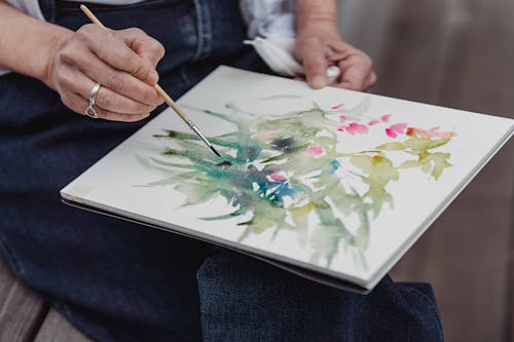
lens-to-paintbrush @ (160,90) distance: 1.01 meters
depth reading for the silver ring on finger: 1.02 meters
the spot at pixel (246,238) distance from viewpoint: 0.94 meters
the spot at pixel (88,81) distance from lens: 1.01 meters
